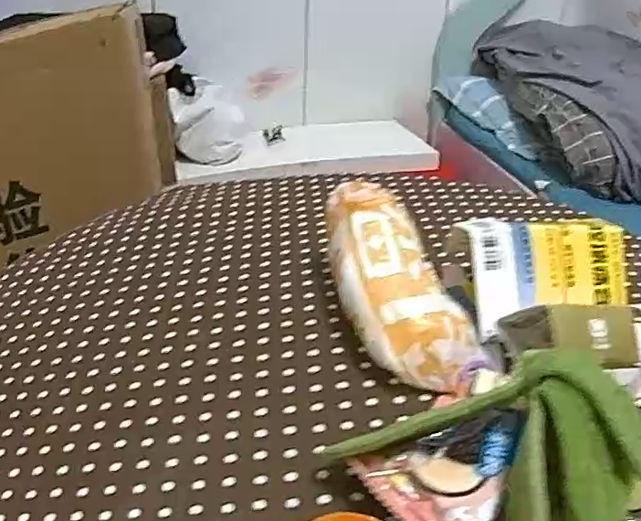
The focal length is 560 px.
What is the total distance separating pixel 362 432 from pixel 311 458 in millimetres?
25

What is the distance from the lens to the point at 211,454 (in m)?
0.211

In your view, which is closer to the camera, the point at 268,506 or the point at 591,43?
the point at 268,506

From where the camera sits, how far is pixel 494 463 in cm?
18.0

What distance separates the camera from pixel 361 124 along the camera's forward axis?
1.609 meters

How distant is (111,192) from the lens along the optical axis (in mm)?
844

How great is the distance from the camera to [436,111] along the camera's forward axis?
1636 millimetres

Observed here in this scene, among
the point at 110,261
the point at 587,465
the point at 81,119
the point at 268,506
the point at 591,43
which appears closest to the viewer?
the point at 587,465

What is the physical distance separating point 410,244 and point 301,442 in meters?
0.110

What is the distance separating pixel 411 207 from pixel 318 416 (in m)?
0.214

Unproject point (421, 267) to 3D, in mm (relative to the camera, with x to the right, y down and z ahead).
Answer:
(47, 3, 265)

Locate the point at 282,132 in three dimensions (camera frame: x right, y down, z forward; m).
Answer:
(-0.105, -0.359, 1.543)

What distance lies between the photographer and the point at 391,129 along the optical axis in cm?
157.4

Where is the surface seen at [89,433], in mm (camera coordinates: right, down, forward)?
(-101, 70, 220)

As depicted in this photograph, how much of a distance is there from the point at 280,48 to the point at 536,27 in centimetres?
71.2

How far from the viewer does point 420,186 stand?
17.14 inches

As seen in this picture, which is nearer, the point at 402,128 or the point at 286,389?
the point at 286,389

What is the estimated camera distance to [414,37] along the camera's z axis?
1546 millimetres

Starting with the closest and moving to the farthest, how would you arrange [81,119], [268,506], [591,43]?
[268,506] → [81,119] → [591,43]

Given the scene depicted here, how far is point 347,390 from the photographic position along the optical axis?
0.794 ft

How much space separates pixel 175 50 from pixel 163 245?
1.068m

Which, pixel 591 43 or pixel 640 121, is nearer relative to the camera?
pixel 640 121

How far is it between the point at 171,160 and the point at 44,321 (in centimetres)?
101.0
